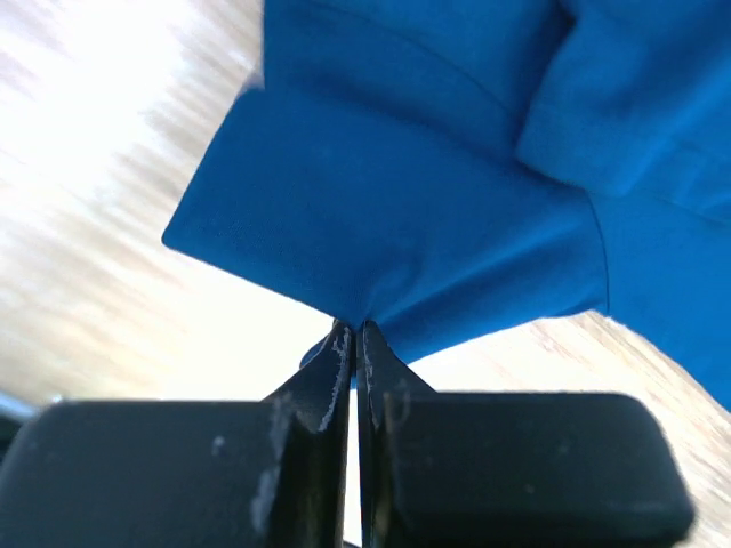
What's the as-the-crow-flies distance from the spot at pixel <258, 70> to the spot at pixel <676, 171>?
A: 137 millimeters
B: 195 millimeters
B

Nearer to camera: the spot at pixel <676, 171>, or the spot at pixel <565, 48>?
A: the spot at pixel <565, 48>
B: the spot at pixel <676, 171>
A

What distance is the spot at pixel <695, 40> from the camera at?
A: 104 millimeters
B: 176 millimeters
B

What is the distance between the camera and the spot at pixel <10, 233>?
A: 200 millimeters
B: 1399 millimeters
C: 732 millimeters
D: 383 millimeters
A

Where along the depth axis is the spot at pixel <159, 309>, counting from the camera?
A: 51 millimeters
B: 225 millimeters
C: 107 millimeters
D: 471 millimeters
B

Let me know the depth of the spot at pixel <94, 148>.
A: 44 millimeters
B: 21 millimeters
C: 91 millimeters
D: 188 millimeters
D

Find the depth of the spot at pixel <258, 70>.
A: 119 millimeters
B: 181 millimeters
B

